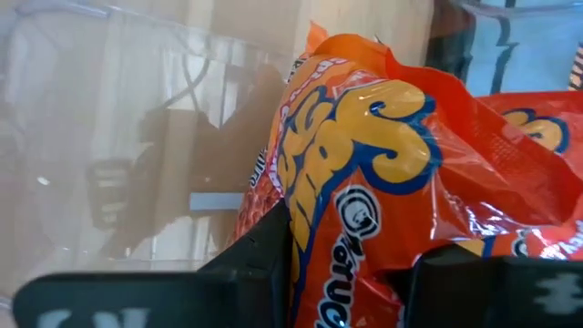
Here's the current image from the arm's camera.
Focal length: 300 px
**Question:** How far is point (370, 271) from me, looking through this camera (inches)? Answer in a sentence.
**Answer:** The camera depth at point (370, 271) is 2.7 inches.

**Question:** Check: point (349, 287) nearer than 6 inches to camera? True or false?
**Answer:** True.

**Question:** Is the distance from the camera to point (356, 298) smaller than the distance from the camera to point (133, 215)? True or false?
**Answer:** True.

**Question:** Of point (472, 24) and point (225, 43), is the latter farther from the camera? True or false?
**Answer:** False.

**Question:** depth of point (326, 138)
[inches] Answer in a sentence.
**Answer:** The camera depth at point (326, 138) is 3.3 inches.

**Question:** What distance separates point (472, 24) from point (326, 138) (inches)? Tell me briefly.
**Answer:** Straight-line distance, point (472, 24) to point (326, 138): 7.3 inches.

